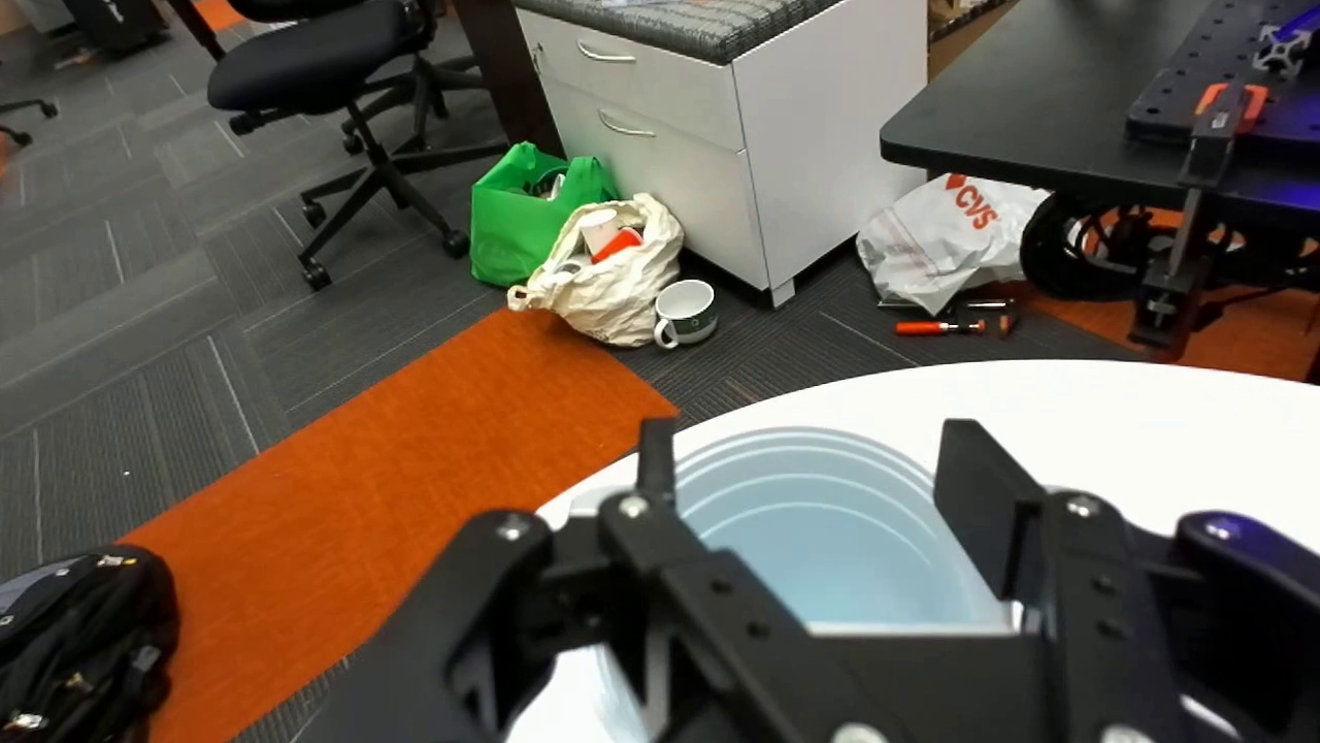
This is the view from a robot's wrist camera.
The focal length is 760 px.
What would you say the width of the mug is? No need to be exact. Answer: roughly 0.1 metres
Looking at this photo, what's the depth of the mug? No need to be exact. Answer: roughly 1.4 metres
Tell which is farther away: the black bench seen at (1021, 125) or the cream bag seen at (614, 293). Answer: the cream bag
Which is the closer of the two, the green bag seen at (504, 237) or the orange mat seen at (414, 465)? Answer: the orange mat
